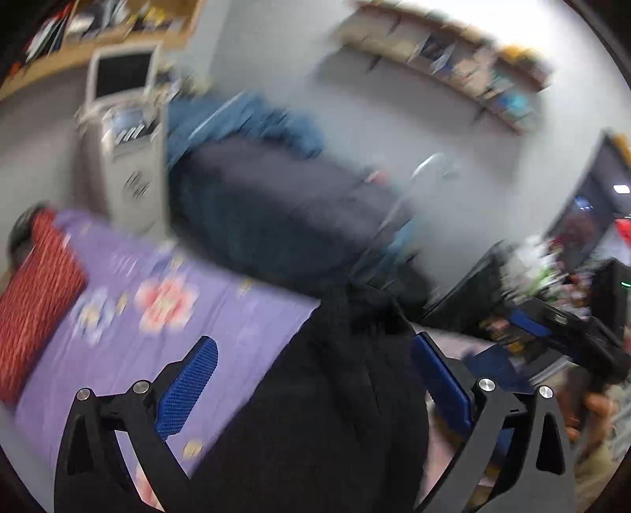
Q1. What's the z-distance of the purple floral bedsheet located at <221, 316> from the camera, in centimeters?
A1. 54.6cm

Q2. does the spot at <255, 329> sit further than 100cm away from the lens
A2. No

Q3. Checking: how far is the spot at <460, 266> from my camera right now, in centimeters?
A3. 137.5cm

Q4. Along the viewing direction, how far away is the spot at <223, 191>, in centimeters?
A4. 117.0cm

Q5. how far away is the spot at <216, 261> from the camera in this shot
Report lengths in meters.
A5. 1.401m

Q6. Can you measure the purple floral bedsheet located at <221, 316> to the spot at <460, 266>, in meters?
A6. 1.437m

